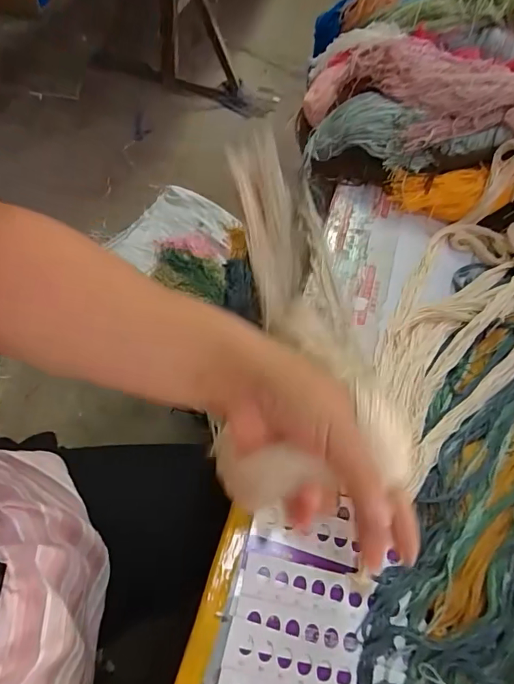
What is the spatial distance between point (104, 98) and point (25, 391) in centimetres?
112.7

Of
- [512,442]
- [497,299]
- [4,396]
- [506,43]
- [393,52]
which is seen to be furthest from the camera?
[4,396]

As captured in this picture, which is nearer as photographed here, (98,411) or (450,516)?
(450,516)

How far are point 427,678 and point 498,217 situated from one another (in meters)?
0.442

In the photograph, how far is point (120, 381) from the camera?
29.2 centimetres

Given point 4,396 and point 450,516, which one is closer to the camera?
point 450,516

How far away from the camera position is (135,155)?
4.832 feet

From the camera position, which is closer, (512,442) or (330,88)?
(512,442)

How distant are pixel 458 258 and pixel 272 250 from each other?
209 millimetres

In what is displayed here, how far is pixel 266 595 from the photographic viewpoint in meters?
0.317

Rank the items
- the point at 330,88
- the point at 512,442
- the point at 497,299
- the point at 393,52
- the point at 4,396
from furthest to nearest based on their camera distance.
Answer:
the point at 4,396
the point at 330,88
the point at 393,52
the point at 497,299
the point at 512,442

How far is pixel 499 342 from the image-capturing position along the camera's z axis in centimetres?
43.2

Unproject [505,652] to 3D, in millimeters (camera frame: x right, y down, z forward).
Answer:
(158, 198, 295)

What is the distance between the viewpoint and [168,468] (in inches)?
18.48

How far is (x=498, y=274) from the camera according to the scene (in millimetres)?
471

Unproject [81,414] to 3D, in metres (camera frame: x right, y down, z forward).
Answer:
(-0.414, 0.170, 1.018)

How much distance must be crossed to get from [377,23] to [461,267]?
401 millimetres

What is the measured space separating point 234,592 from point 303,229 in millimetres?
382

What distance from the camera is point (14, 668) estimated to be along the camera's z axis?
272mm

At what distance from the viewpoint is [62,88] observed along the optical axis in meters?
1.541

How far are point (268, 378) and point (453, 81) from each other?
43.3 cm

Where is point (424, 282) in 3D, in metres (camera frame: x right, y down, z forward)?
(0.171, -0.061, 0.468)

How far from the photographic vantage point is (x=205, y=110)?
1523mm
